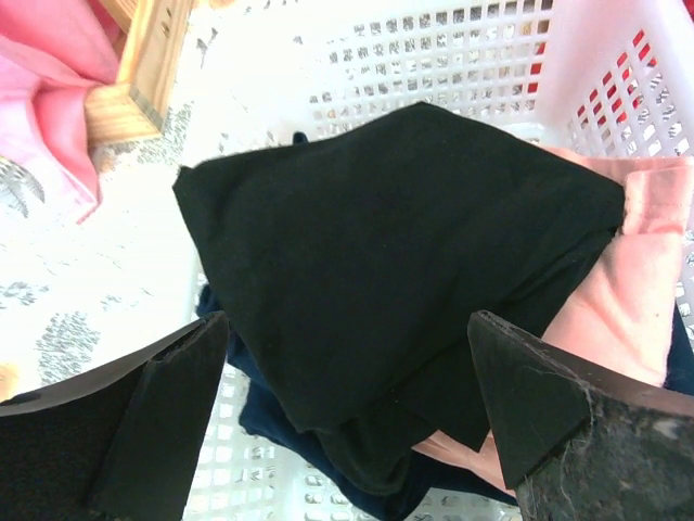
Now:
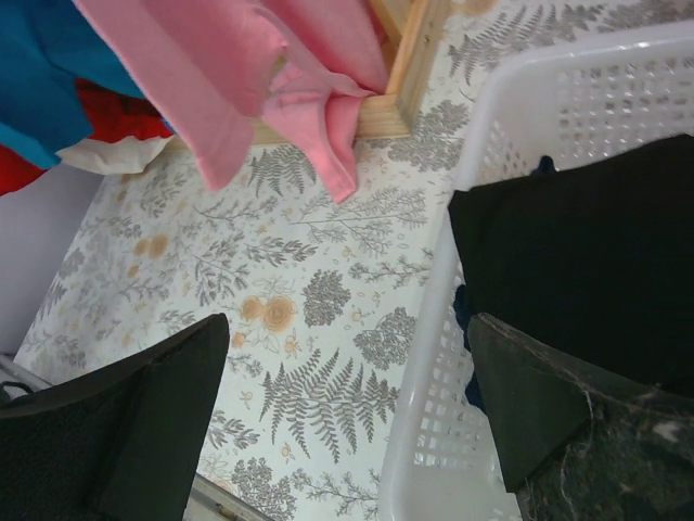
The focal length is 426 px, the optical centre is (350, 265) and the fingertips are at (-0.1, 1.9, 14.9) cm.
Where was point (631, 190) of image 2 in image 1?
[382, 153]
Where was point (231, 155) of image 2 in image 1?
out of view
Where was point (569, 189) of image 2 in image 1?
[320, 157]
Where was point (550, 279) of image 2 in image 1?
[307, 256]
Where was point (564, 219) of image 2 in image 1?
[317, 188]
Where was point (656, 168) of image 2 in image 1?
[403, 131]
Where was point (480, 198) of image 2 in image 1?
[212, 173]
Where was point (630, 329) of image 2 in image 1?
[400, 296]
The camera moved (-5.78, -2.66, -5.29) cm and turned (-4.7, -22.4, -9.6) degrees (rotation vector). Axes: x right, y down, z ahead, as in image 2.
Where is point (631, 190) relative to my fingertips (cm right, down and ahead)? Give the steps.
Match in image 1: (382, 153)
Lens distortion: small
Without the rotation = (382, 153) rotated by (4.7, 22.4, 9.6) degrees = (593, 121)
Disparity in y = 121 - 190 = -69 px
Pixels from centre = 121 - 265 = -144 px
Depth = (focal length * move down - pixels from centre * move ahead) / disparity = (426 * (-2.66) - (-144) * (-5.29)) / (-69) = (-1133.16 - 761.76) / (-69) = -1894.92 / (-69) = 27.5 cm
Right of the camera ≈ 18.4 cm
Down from the camera ≈ -4.9 cm
From the fingertips = (right, down, depth) - fingertips = (18.4, -4.9, 27.5) - (-0.1, 1.9, 14.9) = (18.5, -6.8, 12.6) cm
Between the fingers? no
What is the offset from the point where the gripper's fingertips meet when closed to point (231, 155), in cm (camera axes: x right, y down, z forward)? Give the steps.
Match in image 1: out of view, so can't triangulate
Depth by eye ≈ 26.4 cm
Right of the camera = (x - centre x) * depth / focal length = (231 - 350) * 26.4 / 426 = -7.4 cm
Down from the camera = (y - centre y) * depth / focal length = (155 - 265) * 26.4 / 426 = -6.8 cm
From the fingertips = (right, down, depth) - fingertips = (-7.4, -6.8, 26.4) - (-0.1, 1.9, 14.9) = (-7.3, -8.7, 11.5) cm
Between the fingers? no
